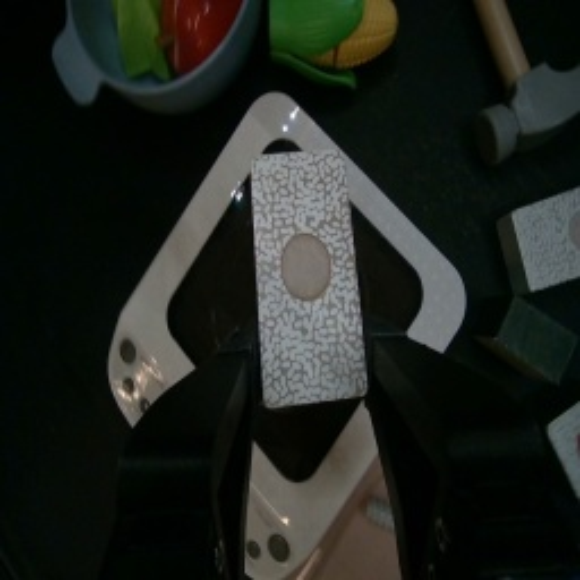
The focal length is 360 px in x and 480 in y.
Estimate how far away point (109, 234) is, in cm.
26.3
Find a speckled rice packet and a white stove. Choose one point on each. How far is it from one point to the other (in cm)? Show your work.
Speckled rice packet: at (302, 277), depth ≈ 12.3 cm
White stove: at (193, 295), depth ≈ 23.2 cm
Offset across the image ≈ 6.7 cm
Depth offset = 23.2 - 12.3 = 10.9 cm
Straight-line distance = √(offset across the image² + depth offset²) = √(6.7² + 10.9²) = 12.8 cm
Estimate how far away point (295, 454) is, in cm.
21.8
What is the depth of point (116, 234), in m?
0.262
